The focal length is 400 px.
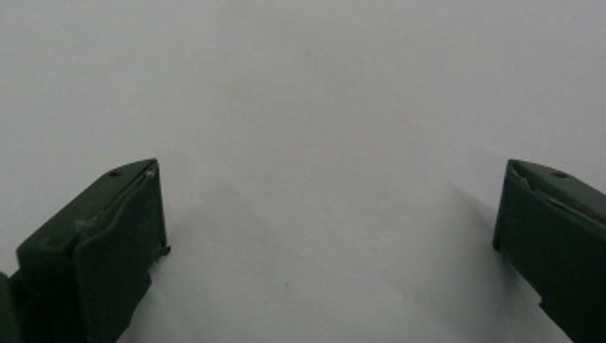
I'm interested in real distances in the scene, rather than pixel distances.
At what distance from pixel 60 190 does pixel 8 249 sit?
1.9 cm

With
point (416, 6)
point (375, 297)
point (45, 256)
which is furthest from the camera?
point (416, 6)

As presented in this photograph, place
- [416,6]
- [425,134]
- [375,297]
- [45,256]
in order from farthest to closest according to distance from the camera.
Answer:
[416,6]
[425,134]
[375,297]
[45,256]

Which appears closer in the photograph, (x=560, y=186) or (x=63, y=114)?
(x=560, y=186)

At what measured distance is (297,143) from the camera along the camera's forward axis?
0.117 metres

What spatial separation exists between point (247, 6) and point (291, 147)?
0.196ft

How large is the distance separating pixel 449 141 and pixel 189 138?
76 millimetres

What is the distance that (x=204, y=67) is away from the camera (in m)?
0.128

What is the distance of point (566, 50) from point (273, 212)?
0.113 m

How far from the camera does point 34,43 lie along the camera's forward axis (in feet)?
0.434

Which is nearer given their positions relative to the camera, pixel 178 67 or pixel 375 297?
pixel 375 297

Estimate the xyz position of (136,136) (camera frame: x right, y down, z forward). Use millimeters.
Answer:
(-49, -10, 117)

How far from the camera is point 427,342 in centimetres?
9.5

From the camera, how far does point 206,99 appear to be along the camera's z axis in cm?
12.3

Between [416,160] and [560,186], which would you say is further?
[416,160]

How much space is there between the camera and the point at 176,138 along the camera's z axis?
0.117m

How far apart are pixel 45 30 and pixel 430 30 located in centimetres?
13.3

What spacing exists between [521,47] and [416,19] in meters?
0.036

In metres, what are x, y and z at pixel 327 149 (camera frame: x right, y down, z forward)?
(0.007, -0.007, 0.116)

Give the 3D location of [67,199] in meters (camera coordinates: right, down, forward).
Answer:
(-0.063, 0.007, 0.107)

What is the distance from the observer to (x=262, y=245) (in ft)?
0.341

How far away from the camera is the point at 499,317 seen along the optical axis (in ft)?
0.322

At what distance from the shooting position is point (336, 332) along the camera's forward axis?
9.6 centimetres
